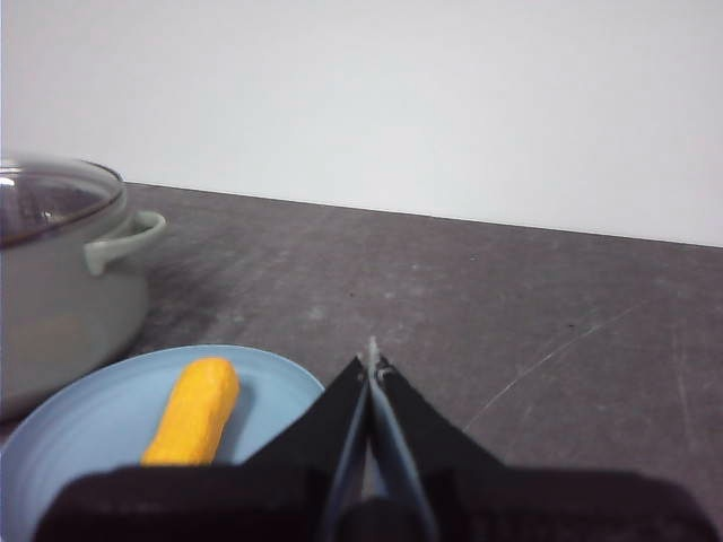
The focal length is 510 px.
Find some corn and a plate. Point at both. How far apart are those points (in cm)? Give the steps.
Corn: pixel (194, 411), depth: about 31.8 cm
Plate: pixel (79, 429), depth: about 33.9 cm
Offset in the image plane: about 8.5 cm
Depth offset = 33.9 - 31.8 = 2.1 cm
Total distance = sqrt(offset in the image plane^2 + depth offset^2) = sqrt(8.5^2 + 2.1^2) = 8.8 cm
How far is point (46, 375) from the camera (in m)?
0.34
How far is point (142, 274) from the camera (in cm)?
41.8
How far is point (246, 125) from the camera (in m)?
0.78
